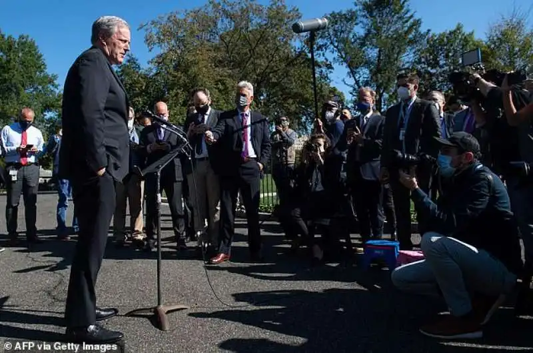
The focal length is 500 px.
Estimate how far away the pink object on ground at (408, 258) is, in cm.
474.2
